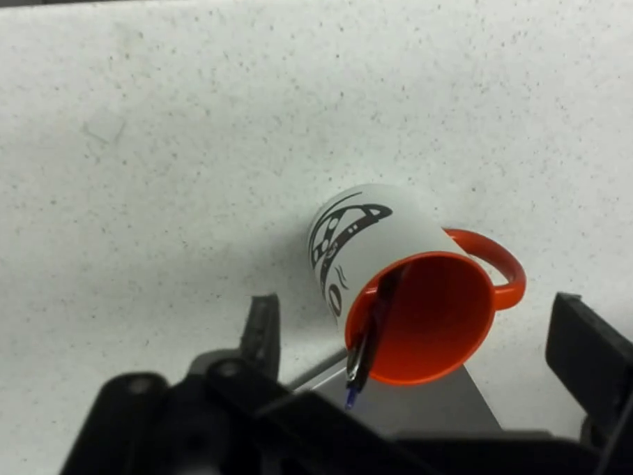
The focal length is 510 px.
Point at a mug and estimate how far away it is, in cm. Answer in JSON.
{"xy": [374, 236], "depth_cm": 27.1}
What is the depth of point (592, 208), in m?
0.378
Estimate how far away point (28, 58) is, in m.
0.259
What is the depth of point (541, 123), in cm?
33.8
